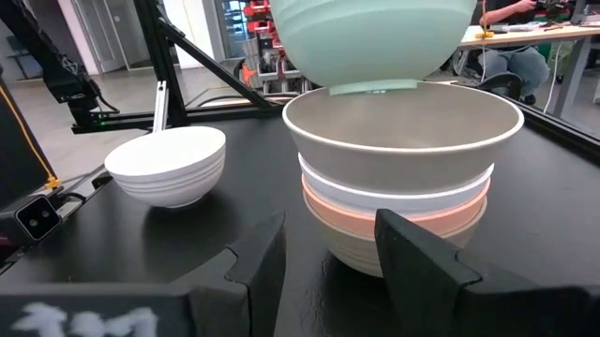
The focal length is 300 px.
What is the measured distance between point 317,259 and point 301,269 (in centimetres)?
1.9

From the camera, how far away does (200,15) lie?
4.76 m

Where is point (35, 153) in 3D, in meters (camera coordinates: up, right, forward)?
(0.041, -0.631, 0.712)

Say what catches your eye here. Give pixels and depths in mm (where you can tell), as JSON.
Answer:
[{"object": "orange-coral bowl", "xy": [431, 224]}, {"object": "white bowl", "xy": [394, 202]}, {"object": "beige bowl", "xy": [403, 131], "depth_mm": 295}]

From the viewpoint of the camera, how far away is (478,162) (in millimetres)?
172

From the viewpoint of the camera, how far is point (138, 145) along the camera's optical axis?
1.419 ft

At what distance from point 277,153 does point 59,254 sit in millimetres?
331

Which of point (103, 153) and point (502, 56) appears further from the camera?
point (103, 153)

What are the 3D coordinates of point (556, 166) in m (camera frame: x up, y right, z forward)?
(0.006, 0.349, 0.410)

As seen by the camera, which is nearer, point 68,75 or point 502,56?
point 68,75

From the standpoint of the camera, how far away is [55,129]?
371.1cm

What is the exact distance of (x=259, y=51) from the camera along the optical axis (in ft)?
8.17

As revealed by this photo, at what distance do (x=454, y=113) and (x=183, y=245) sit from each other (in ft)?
1.02

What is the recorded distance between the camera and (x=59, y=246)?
36.0 cm

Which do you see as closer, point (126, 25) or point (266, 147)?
point (266, 147)

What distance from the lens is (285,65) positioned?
2383 mm

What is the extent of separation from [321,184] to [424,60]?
11.5 cm

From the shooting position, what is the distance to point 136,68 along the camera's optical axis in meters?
5.29
